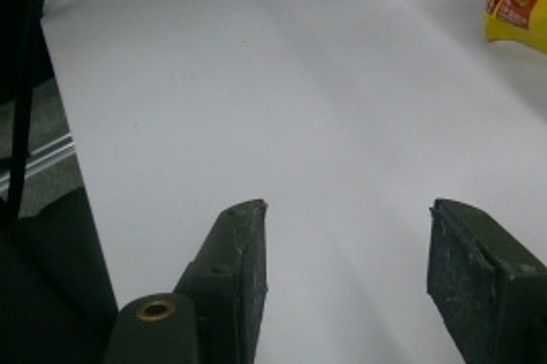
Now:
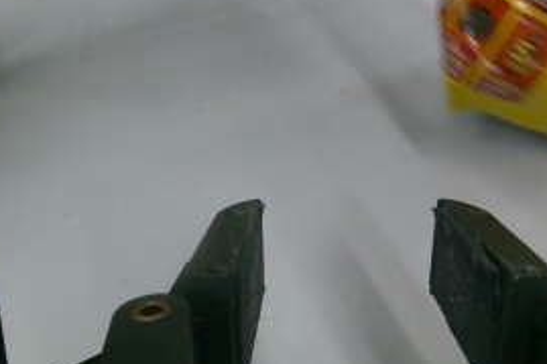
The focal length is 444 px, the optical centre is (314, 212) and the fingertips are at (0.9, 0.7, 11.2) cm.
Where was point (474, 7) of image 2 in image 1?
out of view
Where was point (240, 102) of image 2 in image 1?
[281, 29]
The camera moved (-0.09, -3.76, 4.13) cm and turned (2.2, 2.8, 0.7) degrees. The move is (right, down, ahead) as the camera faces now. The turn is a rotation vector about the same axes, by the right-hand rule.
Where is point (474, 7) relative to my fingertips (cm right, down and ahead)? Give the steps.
Match in image 1: out of view, so can't triangulate
Estimated depth ≈ 13.9 cm
Right of the camera = (x - centre x) · depth / focal length = (474 - 314) · 13.9 / 444 = 5.0 cm
Down from the camera = (y - centre y) · depth / focal length = (7 - 212) · 13.9 / 444 = -6.4 cm
From the fingertips = (right, down, depth) - fingertips = (5.0, -6.4, 13.9) - (0.9, 0.7, 11.2) = (4.1, -7.1, 2.7) cm
Between the fingers? no
